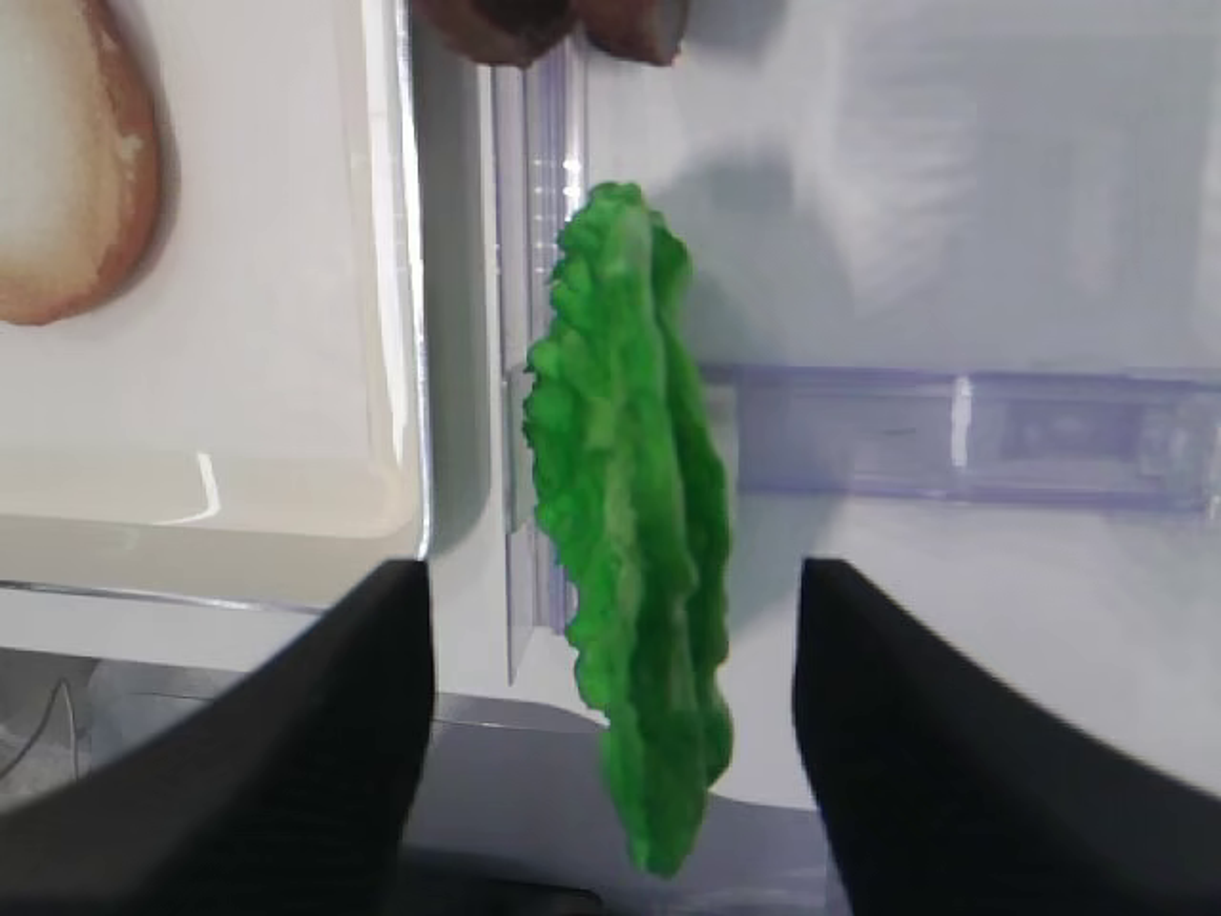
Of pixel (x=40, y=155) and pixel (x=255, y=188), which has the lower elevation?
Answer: Pixel (x=255, y=188)
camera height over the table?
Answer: 231 millimeters
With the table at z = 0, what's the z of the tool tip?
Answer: 123 millimeters
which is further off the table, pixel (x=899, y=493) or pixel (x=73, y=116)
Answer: Pixel (x=73, y=116)
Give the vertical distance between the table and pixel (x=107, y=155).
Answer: 20 millimeters
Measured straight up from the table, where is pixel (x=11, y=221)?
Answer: 23 millimeters
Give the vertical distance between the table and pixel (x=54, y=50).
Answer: 20 millimeters
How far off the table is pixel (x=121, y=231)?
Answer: 19 millimeters
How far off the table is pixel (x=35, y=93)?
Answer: 22 millimeters
